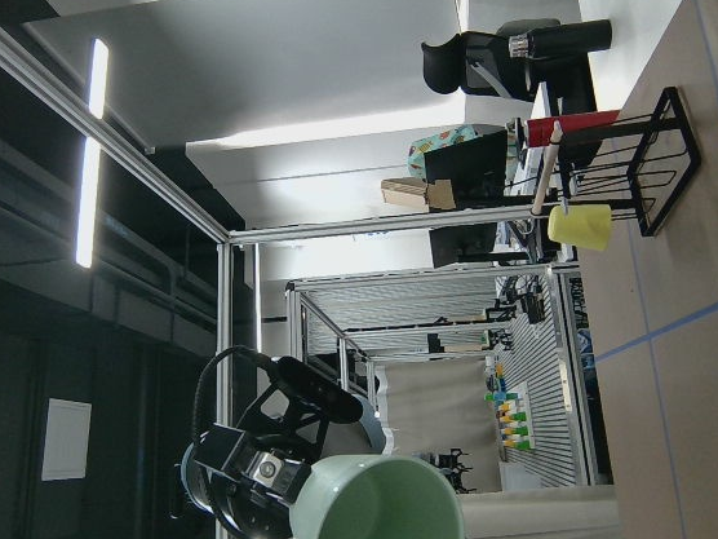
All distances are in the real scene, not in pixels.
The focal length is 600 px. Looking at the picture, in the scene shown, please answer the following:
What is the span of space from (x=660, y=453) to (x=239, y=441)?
3.081 feet

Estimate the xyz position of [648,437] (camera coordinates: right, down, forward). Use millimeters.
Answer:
(530, 307, 1105)

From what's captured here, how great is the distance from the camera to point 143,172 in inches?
45.34

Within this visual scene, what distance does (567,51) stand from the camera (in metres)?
1.45

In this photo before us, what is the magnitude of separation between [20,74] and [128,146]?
0.939 ft

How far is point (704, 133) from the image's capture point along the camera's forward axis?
0.78m

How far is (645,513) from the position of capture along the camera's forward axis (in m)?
1.18

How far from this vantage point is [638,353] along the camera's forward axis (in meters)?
1.12

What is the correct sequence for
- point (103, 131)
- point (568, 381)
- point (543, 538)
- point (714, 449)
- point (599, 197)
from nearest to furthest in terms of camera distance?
1. point (714, 449)
2. point (103, 131)
3. point (599, 197)
4. point (543, 538)
5. point (568, 381)

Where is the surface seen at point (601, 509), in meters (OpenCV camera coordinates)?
(0.686, 0.682, 1.709)

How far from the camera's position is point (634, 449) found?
119.6 centimetres

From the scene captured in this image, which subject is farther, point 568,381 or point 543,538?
point 568,381

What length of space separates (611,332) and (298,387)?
0.99 meters

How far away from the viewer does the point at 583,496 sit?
5.955ft

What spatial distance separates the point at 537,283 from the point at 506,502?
0.80 m

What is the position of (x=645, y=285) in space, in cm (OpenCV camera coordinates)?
(49.7, 2.7, 105.1)

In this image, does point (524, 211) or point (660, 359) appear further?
point (524, 211)

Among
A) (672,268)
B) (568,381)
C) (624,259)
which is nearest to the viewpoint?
(672,268)

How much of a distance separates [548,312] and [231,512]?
1.85 meters

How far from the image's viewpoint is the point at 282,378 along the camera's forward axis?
1.564 feet

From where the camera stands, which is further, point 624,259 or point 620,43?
point 620,43

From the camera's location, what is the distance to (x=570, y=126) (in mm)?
1343

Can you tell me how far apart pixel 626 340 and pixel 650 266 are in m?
0.21
